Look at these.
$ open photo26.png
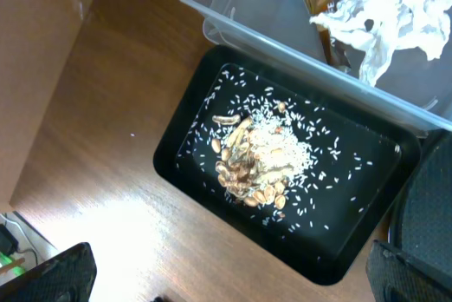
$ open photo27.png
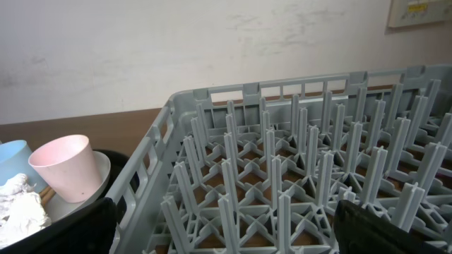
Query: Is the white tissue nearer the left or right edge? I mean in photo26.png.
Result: Right
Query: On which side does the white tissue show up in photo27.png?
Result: Left
